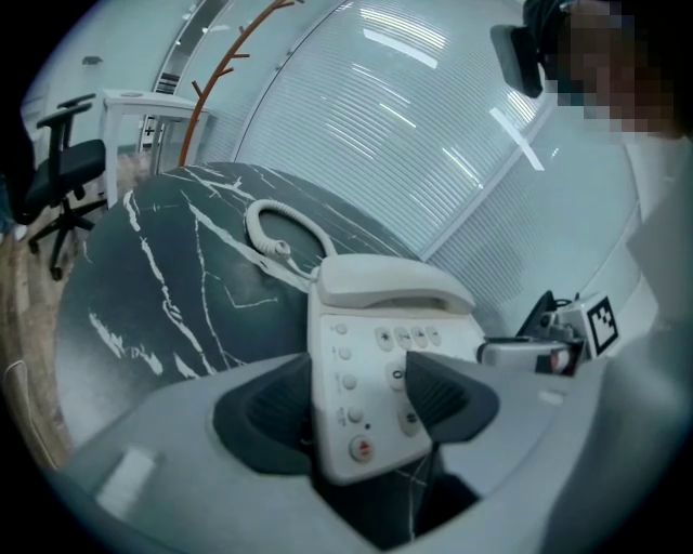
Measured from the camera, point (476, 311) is 78.3 cm away.
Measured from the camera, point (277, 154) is 61.2 cm away.
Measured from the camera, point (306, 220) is 24.6 cm away.
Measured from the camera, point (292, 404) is 6.6 cm away.
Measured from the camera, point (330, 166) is 60.8 cm away.
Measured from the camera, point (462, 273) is 71.0 cm away.
